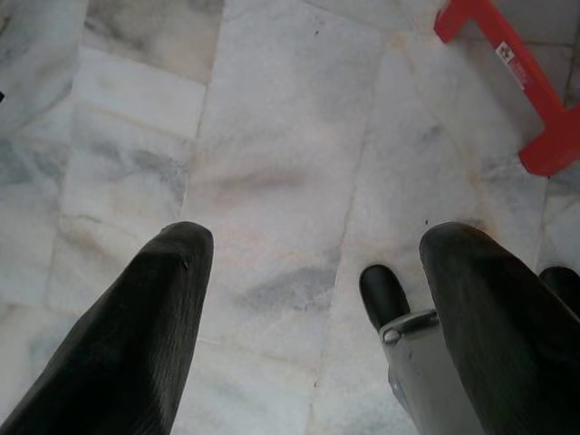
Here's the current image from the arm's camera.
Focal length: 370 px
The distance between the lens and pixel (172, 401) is 0.074 m.
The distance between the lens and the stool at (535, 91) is 0.528 m.
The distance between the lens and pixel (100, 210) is 0.758 m.
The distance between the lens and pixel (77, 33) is 0.798 m.
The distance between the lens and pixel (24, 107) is 0.815 m.
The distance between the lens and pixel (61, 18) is 0.811 m.
